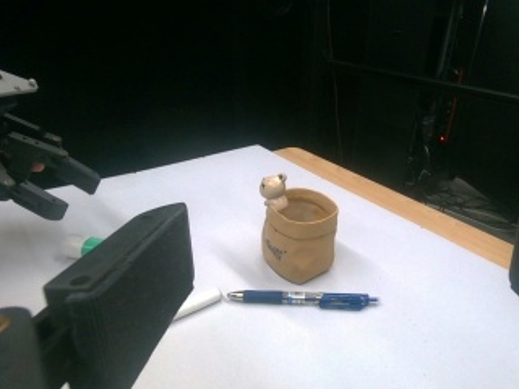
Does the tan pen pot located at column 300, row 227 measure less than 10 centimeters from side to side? yes
